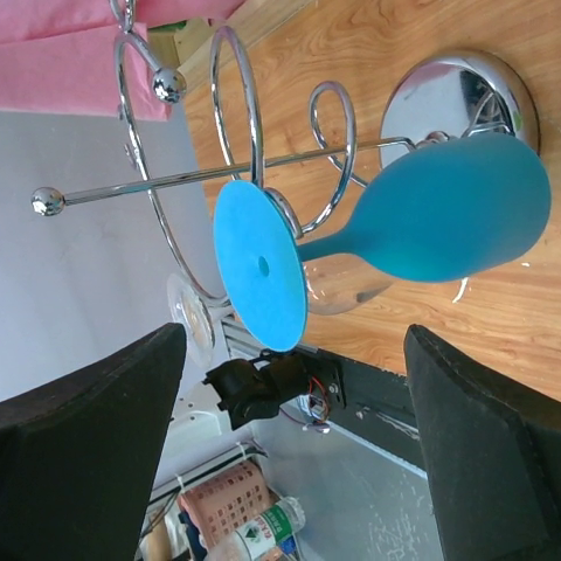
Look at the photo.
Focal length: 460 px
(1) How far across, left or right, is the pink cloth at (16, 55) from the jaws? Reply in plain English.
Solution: Close to 9.6 in left.
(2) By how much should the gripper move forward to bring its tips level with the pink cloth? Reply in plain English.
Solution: 12.1 in along the approach axis.
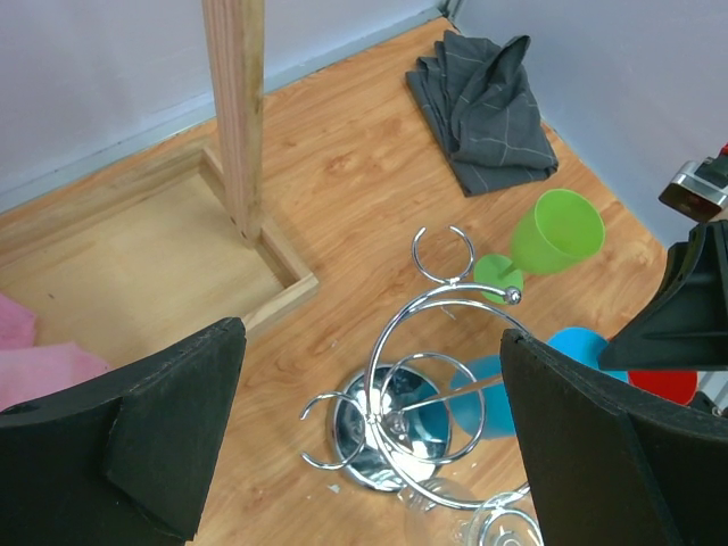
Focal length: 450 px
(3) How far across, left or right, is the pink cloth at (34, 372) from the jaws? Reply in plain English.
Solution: Close to 8.8 in left.
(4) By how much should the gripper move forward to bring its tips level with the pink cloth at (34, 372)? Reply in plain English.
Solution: 2.0 in along the approach axis.
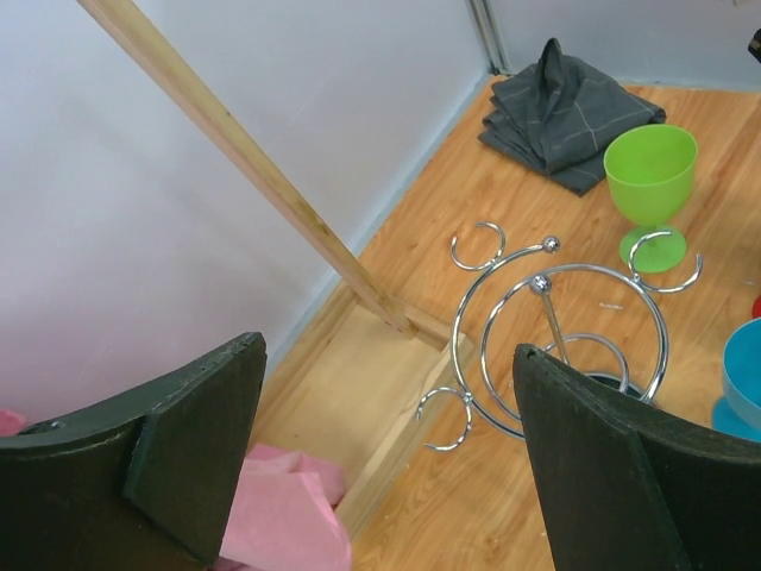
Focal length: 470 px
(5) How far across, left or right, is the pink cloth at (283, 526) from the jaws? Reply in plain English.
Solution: Close to 3.1 in left.
